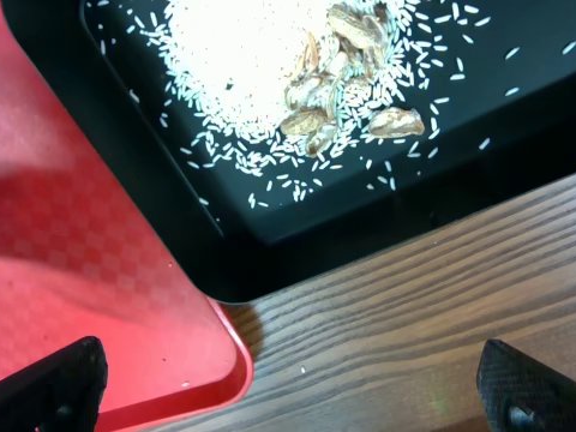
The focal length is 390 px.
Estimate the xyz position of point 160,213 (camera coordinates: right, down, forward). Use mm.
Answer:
(-69, -2, 211)

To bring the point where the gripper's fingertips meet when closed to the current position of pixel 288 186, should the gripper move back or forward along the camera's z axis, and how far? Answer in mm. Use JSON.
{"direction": "forward", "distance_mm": 128}

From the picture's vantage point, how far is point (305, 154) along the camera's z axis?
0.698 feet

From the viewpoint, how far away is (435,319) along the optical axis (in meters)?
0.252

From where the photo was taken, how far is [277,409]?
1.002 feet

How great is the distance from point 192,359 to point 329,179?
0.573ft

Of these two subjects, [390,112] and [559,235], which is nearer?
[390,112]

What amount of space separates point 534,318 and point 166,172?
0.243m

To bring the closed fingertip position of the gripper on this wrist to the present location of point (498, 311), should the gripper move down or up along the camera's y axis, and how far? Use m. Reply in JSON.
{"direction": "down", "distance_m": 0.026}

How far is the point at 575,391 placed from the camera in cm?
6.6

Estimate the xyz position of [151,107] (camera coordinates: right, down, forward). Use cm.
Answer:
(-7.5, -6.0, 21.3)

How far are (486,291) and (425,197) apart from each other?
0.270 feet

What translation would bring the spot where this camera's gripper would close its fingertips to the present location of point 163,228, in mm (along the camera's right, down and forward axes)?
(-68, -28, 115)

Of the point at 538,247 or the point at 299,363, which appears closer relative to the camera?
the point at 538,247

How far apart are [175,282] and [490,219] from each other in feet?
0.655

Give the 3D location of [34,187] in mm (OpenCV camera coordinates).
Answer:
(-161, -18, 246)

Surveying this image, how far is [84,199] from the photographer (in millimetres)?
245

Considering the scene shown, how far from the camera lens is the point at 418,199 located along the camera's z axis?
20.6cm

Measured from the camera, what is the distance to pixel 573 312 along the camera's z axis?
9.32 inches

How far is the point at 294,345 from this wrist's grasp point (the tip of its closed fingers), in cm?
18.9

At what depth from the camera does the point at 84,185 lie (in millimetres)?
240

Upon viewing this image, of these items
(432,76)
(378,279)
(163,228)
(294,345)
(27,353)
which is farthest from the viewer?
(27,353)

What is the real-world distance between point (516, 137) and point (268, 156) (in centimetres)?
12.9

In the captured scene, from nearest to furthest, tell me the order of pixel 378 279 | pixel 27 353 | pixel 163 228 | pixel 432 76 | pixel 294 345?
1. pixel 432 76
2. pixel 163 228
3. pixel 378 279
4. pixel 294 345
5. pixel 27 353

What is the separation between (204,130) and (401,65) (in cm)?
10.8

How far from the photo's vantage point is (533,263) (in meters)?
0.227

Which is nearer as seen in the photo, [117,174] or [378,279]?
[117,174]
